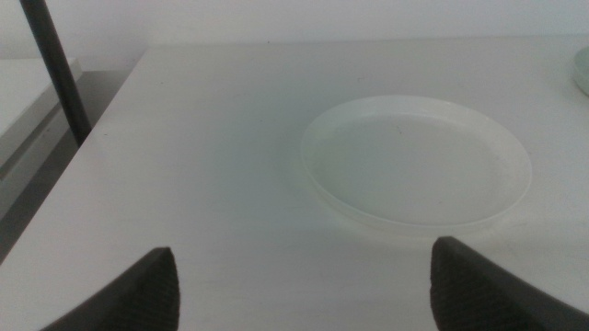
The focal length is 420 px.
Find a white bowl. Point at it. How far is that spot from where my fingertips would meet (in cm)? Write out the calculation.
Where the fingertips would meet: pixel (308, 274), depth ≈ 11.9 cm
White bowl: pixel (416, 170), depth ≈ 36.2 cm
Forward = object depth − fingertip depth = 36.2 − 11.9 = 24.3 cm
Right of the fingertips ≈ 10.2 cm
Down from the fingertips ≈ -2.7 cm
Total distance = √(forward² + right² + down²) = √(24.3² + 10.2² + (-2.7)²) = 26.5 cm
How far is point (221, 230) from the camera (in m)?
0.314
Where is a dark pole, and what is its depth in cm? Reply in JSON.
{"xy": [58, 68], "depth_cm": 38.4}
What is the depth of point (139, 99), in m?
0.484
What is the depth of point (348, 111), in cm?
43.2
